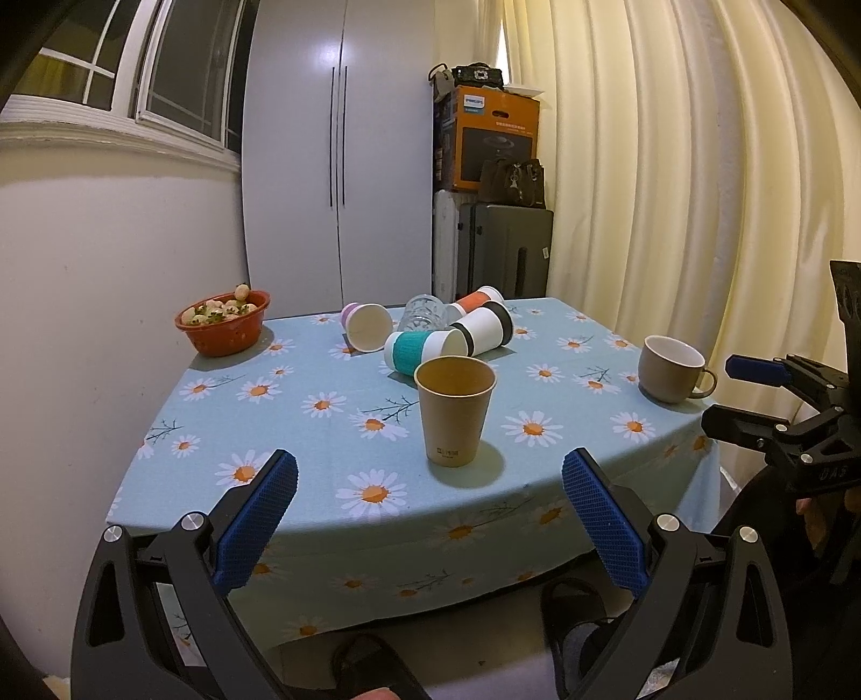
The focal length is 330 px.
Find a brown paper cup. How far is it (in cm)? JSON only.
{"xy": [450, 426], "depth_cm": 27.4}
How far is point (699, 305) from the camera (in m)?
0.726
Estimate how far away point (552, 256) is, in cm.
137.4
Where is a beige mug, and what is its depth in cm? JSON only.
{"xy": [671, 365], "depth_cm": 35.0}
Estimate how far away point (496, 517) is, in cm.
28.3
